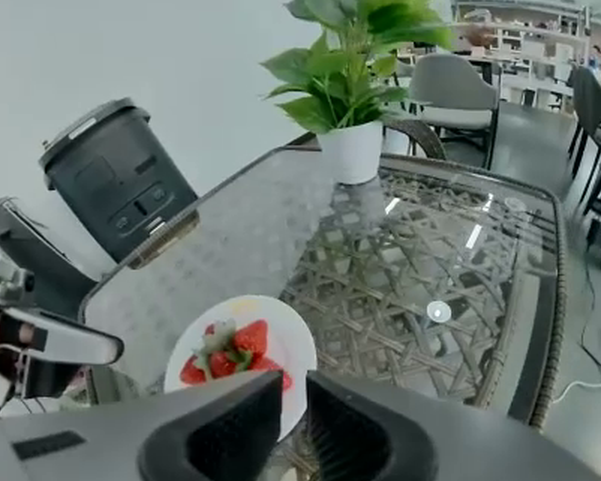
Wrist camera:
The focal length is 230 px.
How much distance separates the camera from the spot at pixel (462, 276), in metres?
0.207 metres.
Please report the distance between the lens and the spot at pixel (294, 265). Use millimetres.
286 millimetres.
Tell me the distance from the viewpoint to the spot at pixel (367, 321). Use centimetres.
20.6 centimetres.
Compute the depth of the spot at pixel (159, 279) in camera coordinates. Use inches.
13.4 inches.
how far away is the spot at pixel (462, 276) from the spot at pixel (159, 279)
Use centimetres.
43.0 centimetres.
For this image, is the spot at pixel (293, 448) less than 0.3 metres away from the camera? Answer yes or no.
Yes.
